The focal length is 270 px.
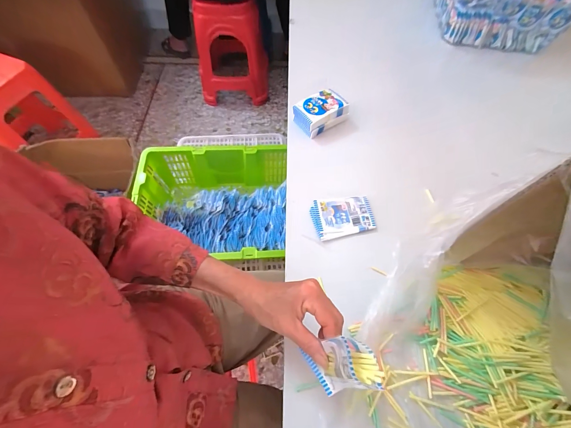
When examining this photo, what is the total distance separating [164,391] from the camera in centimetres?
30.9

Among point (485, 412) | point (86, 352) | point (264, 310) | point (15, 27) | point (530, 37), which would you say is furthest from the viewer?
point (15, 27)

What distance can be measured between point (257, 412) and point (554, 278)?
1.566ft

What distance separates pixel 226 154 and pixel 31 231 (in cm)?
63.9

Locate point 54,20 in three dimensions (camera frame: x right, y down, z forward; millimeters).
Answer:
(-983, -826, 1152)

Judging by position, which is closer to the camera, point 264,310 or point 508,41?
point 264,310

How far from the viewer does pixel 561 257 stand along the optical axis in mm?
235

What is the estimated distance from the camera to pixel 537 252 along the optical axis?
321 millimetres

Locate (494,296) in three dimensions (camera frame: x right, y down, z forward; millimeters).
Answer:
(311, 123, 403)

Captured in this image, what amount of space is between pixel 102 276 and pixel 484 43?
41.23 inches

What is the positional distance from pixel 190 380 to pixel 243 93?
4.876 feet

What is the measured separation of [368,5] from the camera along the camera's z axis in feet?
3.899

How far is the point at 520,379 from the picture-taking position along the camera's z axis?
1.211 feet

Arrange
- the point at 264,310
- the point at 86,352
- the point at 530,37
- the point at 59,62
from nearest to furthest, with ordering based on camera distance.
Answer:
the point at 86,352 → the point at 264,310 → the point at 530,37 → the point at 59,62

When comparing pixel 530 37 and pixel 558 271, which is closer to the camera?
pixel 558 271

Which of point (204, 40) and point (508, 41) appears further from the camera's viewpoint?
point (204, 40)

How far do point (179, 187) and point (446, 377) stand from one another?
34.25 inches

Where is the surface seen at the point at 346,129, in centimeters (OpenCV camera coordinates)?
(14.1, -19.3, 61.8)

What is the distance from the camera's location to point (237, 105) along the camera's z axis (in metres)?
1.579

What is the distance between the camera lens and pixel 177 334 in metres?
0.396

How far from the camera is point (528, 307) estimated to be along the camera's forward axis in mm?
387

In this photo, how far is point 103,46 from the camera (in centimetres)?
126.0

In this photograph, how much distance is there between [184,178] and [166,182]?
61mm
